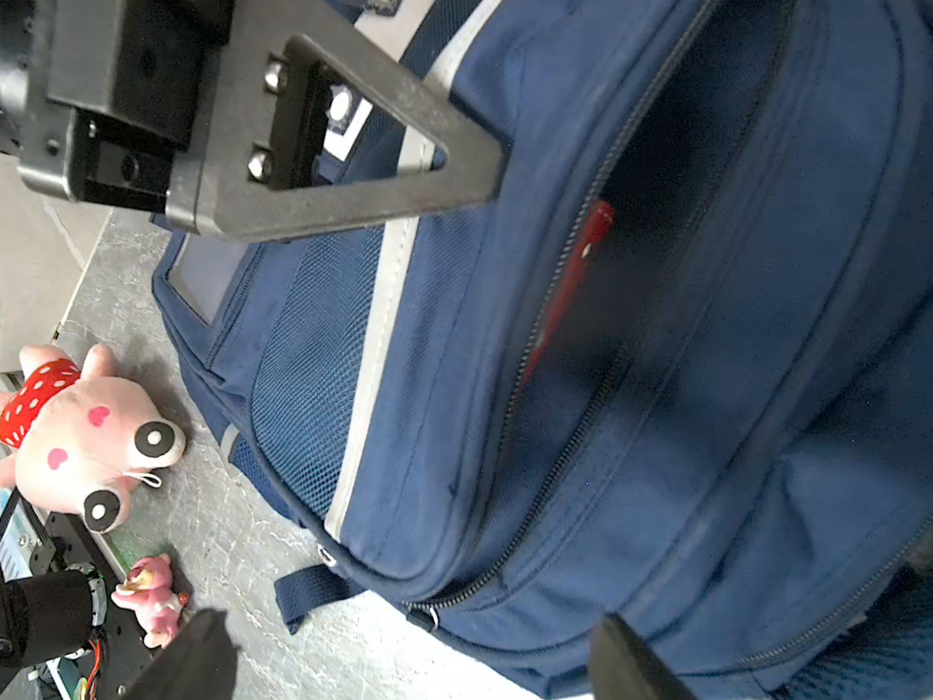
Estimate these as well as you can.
gripper pushed 100mm where it points... still short of the pink plush toy located at 82,428?

yes

In this picture, the pink plush toy located at 82,428 is left of the gripper or right? Tell me briefly.

My answer: left.

